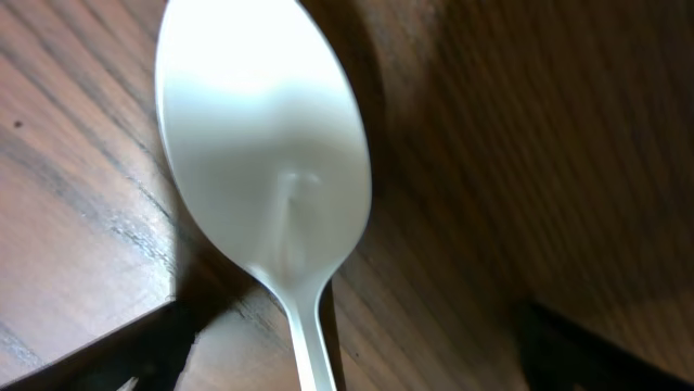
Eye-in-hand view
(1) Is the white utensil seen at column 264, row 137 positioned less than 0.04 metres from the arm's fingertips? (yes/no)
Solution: No.
